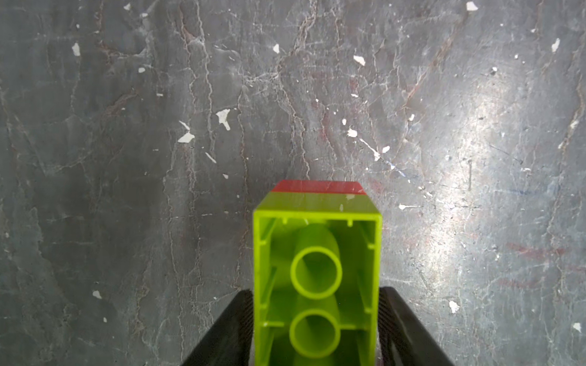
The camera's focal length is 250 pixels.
[request] Work out how far the spot at pixel (305, 122) is from the camera's viewpoint. I need it in mm.
[reply] About 137 mm.
[request] How far is the spot at pixel (352, 5) from me, looking through this camera? I need it in mm.
[reply] About 123 mm.
[request] Along the viewing direction, how far away is the spot at pixel (83, 57)? I need it in mm.
[reply] About 148 mm.
